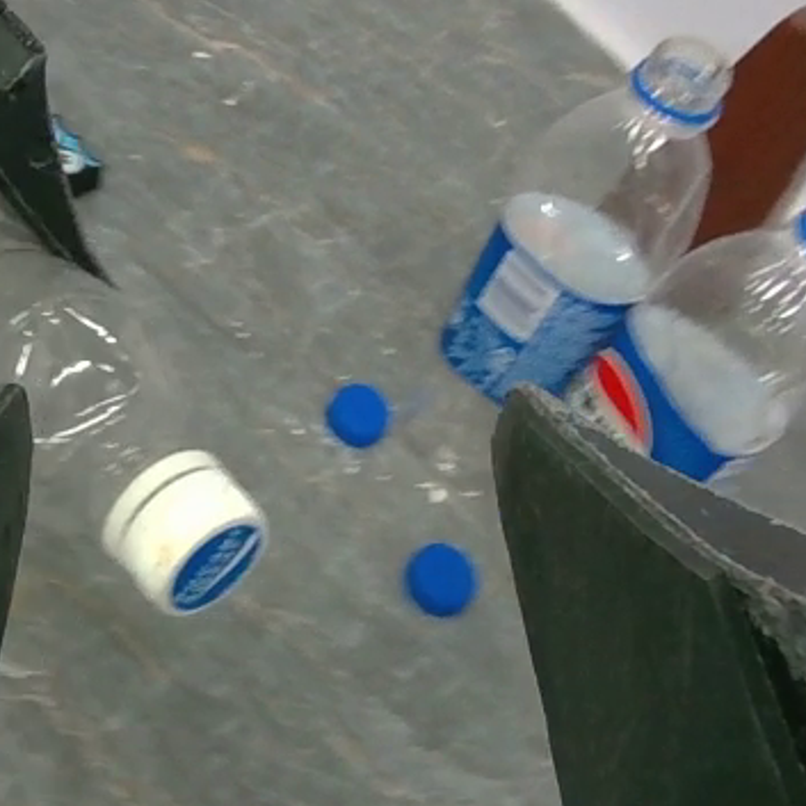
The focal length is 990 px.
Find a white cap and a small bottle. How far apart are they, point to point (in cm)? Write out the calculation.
White cap: at (188, 521), depth ≈ 20.4 cm
Small bottle: at (5, 316), depth ≈ 23.3 cm
Gap in the image plane ≈ 6.2 cm
Depth gap = 23.3 - 20.4 = 2.9 cm
Straight-line distance = sqrt(gap in the image plane^2 + depth gap^2) = sqrt(6.2^2 + 2.9^2) = 6.8 cm
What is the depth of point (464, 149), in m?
0.644
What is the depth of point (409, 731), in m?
0.393
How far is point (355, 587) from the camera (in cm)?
42.7
